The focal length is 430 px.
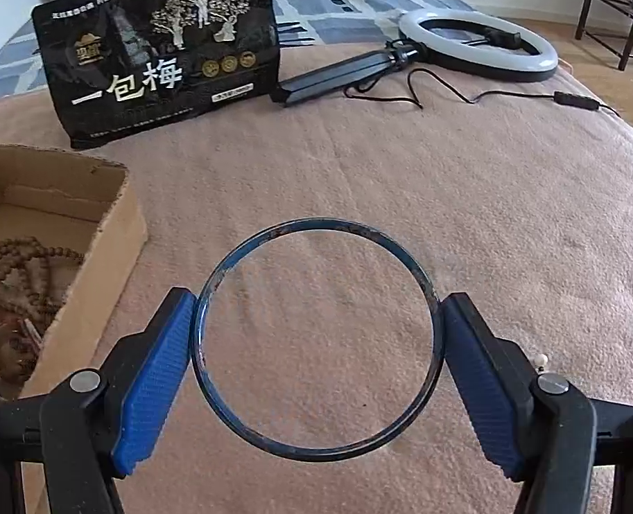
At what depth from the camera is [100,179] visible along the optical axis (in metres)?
0.27

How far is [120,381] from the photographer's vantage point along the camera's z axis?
0.08 m

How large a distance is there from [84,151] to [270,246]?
0.23 m

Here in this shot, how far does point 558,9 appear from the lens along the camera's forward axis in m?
1.64

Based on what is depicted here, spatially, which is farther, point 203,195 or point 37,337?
point 203,195

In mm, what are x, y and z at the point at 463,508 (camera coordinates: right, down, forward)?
(75, 136, 188)

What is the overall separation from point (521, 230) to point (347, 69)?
257 mm

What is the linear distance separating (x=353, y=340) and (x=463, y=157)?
21.9 cm

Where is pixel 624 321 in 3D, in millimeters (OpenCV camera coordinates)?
(227, 58, 257)

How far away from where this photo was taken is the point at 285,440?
0.702 ft

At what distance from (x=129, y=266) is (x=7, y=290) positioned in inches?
3.87

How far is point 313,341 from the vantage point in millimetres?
254

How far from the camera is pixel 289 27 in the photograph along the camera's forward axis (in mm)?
603

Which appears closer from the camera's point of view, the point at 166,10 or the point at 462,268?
the point at 462,268

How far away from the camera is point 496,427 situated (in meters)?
0.08

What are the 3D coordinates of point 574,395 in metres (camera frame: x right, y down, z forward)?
(0.052, 0.030, 0.072)

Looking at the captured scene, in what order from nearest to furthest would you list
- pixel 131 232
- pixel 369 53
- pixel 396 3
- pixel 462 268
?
pixel 131 232
pixel 462 268
pixel 369 53
pixel 396 3

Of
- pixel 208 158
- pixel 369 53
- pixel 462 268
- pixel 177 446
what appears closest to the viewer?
pixel 177 446

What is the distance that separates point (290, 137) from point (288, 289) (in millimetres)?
172

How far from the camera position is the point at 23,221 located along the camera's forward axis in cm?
29.3

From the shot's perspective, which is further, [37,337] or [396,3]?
[396,3]

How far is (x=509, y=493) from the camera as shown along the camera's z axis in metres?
0.19

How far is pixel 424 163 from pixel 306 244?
5.58 inches
